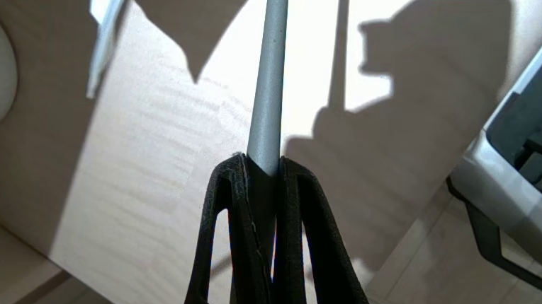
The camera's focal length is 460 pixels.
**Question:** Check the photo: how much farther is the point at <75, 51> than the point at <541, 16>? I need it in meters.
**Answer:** Compared with the point at <541, 16>, the point at <75, 51> is farther from the lens by 0.061m.

